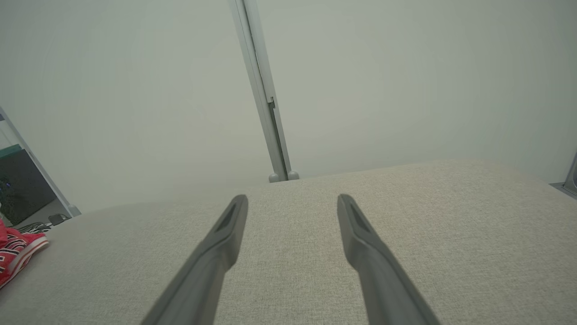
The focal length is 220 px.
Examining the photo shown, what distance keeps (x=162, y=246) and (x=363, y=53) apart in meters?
0.67

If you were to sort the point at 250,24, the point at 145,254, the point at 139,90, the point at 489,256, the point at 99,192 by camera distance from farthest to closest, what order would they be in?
the point at 99,192
the point at 139,90
the point at 250,24
the point at 145,254
the point at 489,256

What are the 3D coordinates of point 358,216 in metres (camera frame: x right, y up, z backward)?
(0.029, -0.015, -0.092)

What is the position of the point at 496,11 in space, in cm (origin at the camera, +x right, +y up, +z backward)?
(53.2, 43.1, -53.1)

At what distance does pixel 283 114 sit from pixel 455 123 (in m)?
0.54

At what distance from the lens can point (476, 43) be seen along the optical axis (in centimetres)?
57.0

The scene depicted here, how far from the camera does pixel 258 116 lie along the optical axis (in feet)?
2.41

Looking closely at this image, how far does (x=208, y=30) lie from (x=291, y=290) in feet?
2.33

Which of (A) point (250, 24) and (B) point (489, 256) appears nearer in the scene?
(B) point (489, 256)

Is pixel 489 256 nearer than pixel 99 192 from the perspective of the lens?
Yes

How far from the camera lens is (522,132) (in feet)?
2.19

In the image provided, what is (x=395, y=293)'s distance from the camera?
6.3 centimetres

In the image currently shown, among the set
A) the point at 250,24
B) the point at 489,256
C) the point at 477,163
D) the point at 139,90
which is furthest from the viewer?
the point at 139,90

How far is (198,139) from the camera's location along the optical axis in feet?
2.59

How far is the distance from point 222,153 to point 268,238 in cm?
56.5

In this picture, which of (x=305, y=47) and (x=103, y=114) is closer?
(x=305, y=47)

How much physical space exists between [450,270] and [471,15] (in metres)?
0.68

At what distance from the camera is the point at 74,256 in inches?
14.88

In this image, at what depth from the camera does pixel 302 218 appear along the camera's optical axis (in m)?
0.34

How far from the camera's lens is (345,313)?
0.21 meters

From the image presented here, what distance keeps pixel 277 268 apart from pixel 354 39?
62.3cm

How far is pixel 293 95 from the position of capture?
0.69 metres

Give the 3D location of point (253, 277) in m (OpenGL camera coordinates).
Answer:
(-0.041, -0.114, -0.261)
